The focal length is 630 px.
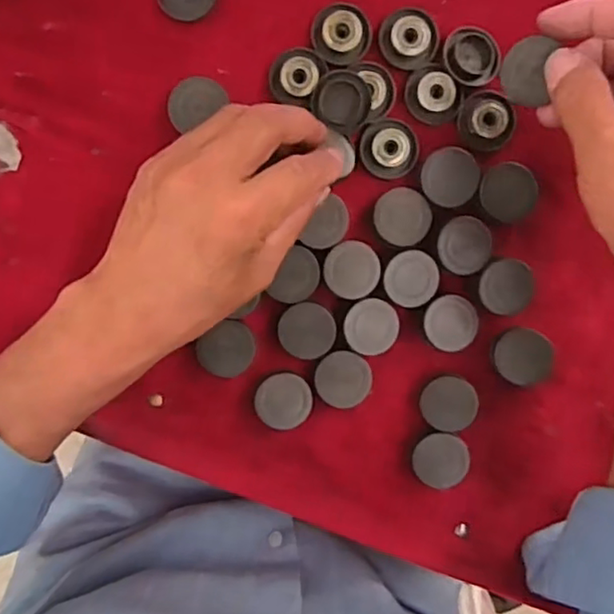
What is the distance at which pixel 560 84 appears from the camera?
29.3 cm

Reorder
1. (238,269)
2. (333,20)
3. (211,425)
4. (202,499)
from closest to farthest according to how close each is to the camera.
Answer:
1. (238,269)
2. (333,20)
3. (211,425)
4. (202,499)

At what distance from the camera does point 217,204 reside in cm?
26.3

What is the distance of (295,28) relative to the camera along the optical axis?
355mm

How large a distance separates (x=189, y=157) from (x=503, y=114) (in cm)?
18.8

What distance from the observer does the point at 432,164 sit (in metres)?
0.35

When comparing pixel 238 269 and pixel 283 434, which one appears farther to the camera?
pixel 283 434

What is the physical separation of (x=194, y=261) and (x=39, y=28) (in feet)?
0.60

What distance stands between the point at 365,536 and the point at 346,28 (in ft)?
0.98

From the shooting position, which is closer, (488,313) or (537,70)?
(537,70)

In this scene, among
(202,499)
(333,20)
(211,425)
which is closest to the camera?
(333,20)

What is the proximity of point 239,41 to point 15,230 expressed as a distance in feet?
0.55

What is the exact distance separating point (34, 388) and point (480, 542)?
277 mm

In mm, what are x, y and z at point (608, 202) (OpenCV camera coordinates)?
(129, -45, 268)

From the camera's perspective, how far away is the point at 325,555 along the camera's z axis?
43.2 centimetres

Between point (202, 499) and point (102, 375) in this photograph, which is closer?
point (102, 375)

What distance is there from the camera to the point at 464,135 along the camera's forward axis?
14.27 inches

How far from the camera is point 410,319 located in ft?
1.22

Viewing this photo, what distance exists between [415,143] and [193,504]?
30.7 cm

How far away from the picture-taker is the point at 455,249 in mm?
356

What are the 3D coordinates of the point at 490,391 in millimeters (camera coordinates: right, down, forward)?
(112, 52, 385)

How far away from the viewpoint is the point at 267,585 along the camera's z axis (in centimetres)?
40.4

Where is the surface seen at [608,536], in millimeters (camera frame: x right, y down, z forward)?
(146, 111, 303)
